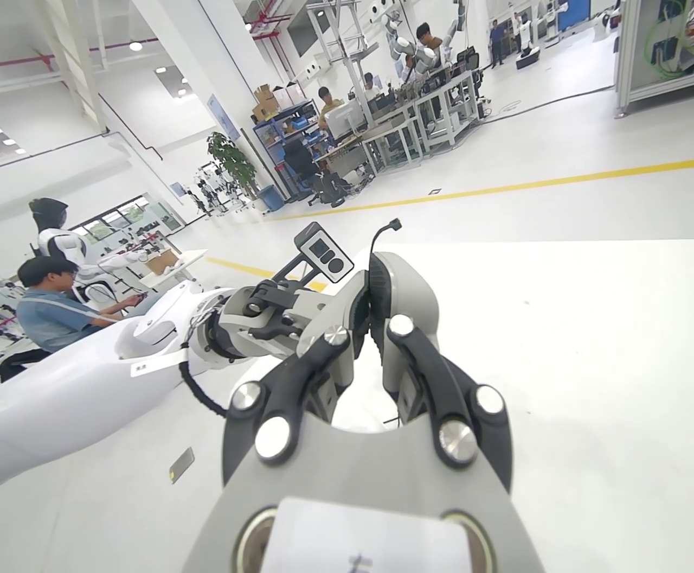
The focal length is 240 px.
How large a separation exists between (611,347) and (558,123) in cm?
346.6

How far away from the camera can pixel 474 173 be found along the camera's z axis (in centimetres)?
263.8

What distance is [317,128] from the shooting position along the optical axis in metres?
4.470

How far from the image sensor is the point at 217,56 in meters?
4.058

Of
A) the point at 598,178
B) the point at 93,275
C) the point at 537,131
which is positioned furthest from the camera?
the point at 537,131

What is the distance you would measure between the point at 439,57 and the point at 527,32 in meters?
2.974

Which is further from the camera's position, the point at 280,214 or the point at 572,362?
the point at 280,214

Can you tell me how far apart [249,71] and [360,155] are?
257.8 centimetres

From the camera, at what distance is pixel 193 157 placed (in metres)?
6.009

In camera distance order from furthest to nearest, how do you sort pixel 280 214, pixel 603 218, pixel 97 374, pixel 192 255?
pixel 280 214, pixel 192 255, pixel 603 218, pixel 97 374

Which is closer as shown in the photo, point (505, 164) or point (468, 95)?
point (505, 164)

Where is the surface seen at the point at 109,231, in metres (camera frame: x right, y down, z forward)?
(-5.626, -0.779, 5.261)

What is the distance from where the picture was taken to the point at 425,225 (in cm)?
221.3

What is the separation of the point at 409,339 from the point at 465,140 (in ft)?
14.191

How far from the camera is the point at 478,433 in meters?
0.063

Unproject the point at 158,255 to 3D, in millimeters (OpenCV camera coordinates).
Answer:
(-1991, -113, 2293)

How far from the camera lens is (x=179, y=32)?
370.9 centimetres

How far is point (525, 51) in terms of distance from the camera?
471.6 cm

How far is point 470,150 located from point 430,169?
1.902 feet

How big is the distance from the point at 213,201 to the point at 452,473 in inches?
284.46

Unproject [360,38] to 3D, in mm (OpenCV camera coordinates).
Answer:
(-120, -3586, 3774)

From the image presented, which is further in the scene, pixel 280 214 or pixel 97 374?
pixel 280 214

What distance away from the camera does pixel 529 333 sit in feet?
1.227
